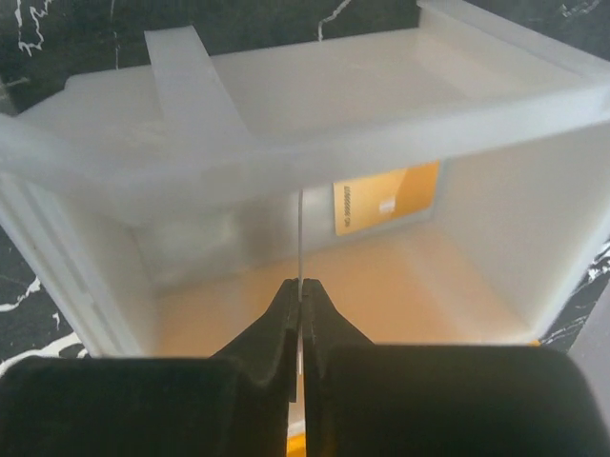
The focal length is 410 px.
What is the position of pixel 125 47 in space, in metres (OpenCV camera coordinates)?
(-0.053, -0.054, 0.122)

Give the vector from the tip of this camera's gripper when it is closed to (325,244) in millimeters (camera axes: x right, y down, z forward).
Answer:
(11, -13, 55)

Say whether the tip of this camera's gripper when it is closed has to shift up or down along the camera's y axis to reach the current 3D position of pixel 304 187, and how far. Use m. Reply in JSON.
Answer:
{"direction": "up", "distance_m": 0.028}

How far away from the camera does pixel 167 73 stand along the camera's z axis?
99 mm

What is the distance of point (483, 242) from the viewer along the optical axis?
18.4 centimetres

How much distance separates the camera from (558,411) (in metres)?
0.03

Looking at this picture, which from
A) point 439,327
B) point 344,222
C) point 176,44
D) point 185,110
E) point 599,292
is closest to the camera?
point 185,110

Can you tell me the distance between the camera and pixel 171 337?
0.17 m

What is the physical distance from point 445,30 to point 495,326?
117 mm

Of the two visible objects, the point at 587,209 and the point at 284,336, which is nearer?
the point at 284,336

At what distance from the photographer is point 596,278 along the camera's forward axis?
36.8 cm

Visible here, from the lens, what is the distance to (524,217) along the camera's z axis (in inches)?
6.19

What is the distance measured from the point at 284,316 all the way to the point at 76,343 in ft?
0.46

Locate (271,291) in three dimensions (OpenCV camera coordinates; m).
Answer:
(-0.016, 0.029, 0.190)

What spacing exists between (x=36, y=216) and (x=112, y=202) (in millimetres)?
52

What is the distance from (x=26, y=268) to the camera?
157 mm

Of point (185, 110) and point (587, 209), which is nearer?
point (185, 110)

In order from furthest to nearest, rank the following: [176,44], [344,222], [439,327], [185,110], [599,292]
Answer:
[599,292] > [344,222] > [439,327] > [176,44] > [185,110]

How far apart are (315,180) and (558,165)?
0.10m

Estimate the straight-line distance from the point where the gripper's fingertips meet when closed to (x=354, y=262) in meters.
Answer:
0.06

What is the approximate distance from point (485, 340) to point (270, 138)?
0.14 metres

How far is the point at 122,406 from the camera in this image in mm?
31

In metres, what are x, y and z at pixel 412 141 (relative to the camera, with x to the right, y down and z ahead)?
(0.020, -0.016, 0.078)

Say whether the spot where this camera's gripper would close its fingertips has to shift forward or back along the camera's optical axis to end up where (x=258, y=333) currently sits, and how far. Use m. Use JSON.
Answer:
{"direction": "back", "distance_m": 0.058}

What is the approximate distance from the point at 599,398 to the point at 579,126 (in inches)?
20.23

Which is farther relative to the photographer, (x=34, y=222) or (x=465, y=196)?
(x=465, y=196)

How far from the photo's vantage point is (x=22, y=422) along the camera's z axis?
0.03 m
